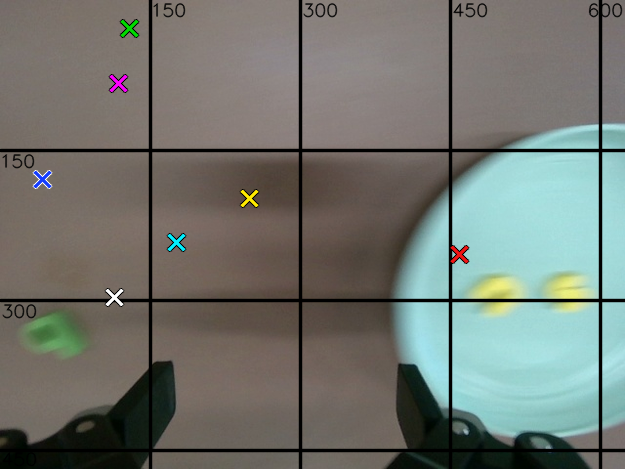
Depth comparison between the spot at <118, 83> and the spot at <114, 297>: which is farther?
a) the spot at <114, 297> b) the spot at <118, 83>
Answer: a) the spot at <114, 297>
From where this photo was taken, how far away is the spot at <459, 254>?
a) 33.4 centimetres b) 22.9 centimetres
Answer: b) 22.9 centimetres
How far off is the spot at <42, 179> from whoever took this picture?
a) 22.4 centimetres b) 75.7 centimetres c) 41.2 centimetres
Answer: a) 22.4 centimetres
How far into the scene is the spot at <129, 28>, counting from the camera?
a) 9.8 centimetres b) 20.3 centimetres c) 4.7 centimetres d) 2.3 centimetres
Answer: b) 20.3 centimetres
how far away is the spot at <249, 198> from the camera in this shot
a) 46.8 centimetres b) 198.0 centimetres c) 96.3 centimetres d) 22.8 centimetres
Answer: d) 22.8 centimetres
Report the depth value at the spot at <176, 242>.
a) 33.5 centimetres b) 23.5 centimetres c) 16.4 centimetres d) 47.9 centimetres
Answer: b) 23.5 centimetres
